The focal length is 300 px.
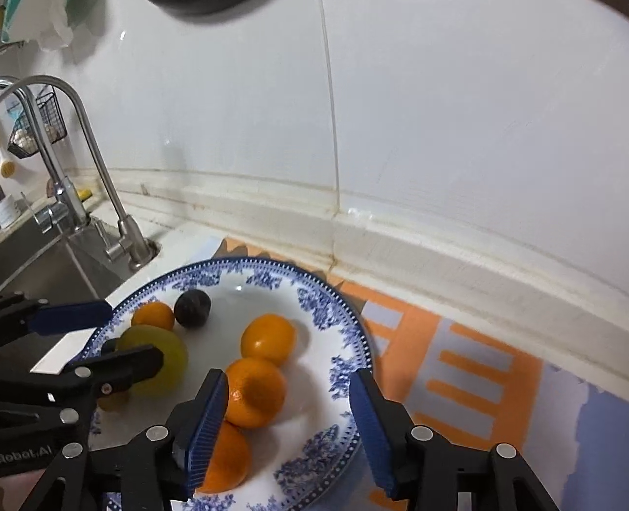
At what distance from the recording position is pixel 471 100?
0.147 metres

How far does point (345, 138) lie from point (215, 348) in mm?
177

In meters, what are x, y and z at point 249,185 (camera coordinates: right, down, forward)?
(-0.064, -0.071, 0.292)

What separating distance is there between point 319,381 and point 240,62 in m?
0.249

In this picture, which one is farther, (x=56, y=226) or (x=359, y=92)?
(x=56, y=226)

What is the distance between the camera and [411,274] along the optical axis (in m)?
0.229

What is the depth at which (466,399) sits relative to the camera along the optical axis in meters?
0.152

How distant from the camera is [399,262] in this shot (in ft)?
0.753

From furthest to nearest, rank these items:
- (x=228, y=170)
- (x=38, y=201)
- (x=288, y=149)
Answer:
(x=38, y=201)
(x=228, y=170)
(x=288, y=149)

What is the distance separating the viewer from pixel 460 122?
0.524 feet

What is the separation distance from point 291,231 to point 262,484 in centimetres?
20.9

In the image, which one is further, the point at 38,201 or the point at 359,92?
the point at 38,201

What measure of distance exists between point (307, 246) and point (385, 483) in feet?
0.735

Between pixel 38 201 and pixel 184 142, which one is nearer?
pixel 184 142

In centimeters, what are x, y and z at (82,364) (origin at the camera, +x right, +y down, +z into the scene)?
(-9.4, 4.1, 9.0)

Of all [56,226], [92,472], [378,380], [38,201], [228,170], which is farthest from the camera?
[38,201]

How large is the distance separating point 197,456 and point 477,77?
21.9 cm

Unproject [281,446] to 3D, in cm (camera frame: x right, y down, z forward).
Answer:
(-1.6, 9.9, 13.4)

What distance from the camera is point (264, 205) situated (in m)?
0.278

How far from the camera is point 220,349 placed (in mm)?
192

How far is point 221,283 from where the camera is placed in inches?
9.43

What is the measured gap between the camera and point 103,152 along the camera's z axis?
43.1 cm

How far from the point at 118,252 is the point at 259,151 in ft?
0.632
